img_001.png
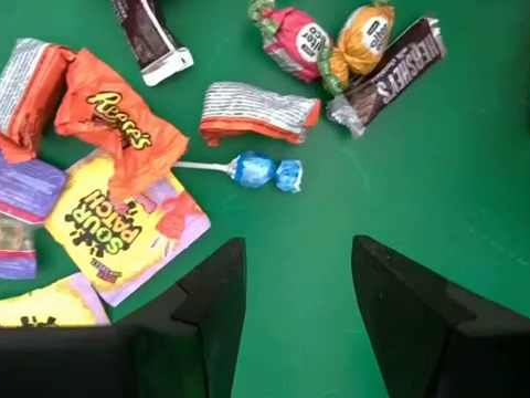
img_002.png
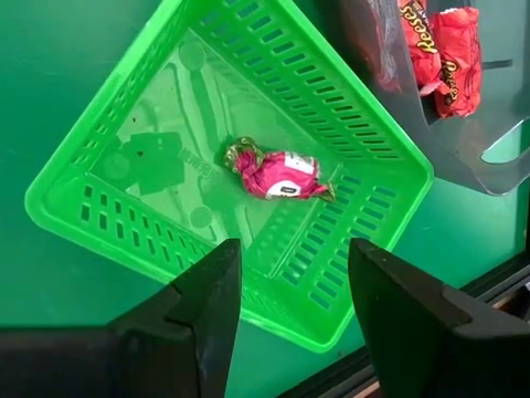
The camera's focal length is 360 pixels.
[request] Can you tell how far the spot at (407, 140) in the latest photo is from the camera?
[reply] 173 mm.
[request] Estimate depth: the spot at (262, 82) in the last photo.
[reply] 184 mm.
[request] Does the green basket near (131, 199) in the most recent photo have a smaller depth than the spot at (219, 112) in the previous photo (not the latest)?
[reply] Yep.
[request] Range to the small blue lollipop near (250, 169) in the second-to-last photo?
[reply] 206 mm.
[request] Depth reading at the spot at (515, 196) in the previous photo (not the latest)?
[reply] 249 mm.
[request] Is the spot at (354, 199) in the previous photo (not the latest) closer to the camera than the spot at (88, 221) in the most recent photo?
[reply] Nope.
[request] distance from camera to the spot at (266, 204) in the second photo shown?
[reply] 206 mm.
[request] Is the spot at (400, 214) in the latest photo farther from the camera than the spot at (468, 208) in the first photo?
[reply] Nope.
